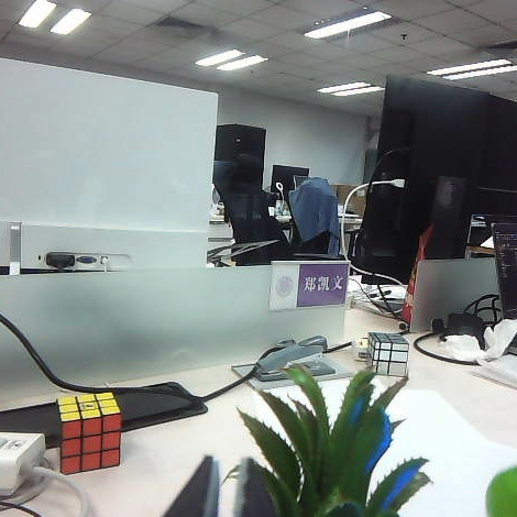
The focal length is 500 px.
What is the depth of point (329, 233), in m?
3.538
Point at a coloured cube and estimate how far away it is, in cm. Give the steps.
Position in the image: (90, 417)
Edge pixels: (88, 393), (92, 468)
Apparent size = √((92 - 88)² + (468 - 393)²) = 75 px
Real size ≈ 7.6 cm
Depth = focal length × real size / apparent size = 500 × 7.6 / 75 = 50.7 cm
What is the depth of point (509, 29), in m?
4.618
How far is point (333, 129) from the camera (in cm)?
620.1
